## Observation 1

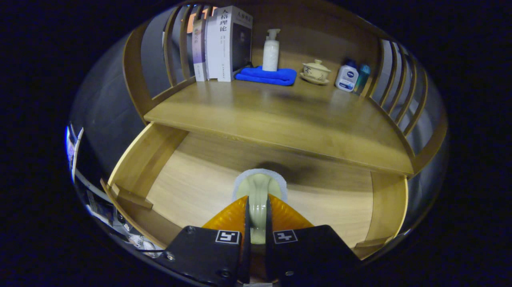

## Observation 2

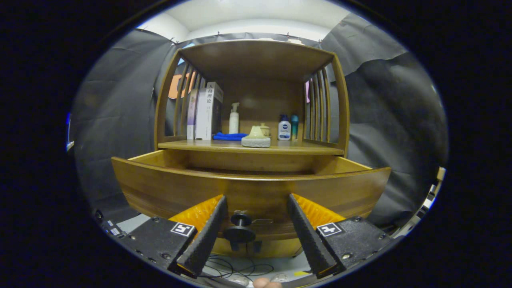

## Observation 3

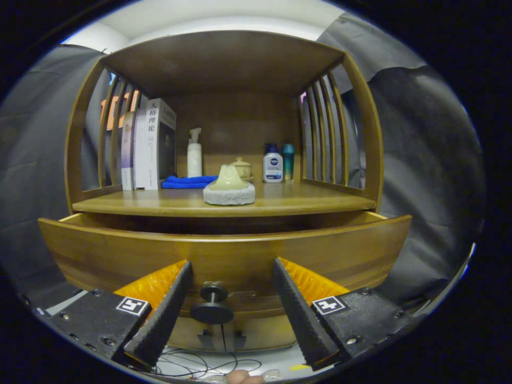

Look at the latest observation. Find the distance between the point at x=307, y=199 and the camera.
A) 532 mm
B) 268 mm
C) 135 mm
B)
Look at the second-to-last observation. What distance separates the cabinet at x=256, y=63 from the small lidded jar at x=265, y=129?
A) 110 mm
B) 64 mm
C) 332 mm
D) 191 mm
C)
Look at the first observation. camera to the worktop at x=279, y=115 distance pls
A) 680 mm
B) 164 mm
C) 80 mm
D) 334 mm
B)
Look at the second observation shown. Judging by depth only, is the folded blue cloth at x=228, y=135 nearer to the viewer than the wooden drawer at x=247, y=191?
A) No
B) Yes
A)
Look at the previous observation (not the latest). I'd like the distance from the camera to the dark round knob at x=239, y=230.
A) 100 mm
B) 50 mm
A)
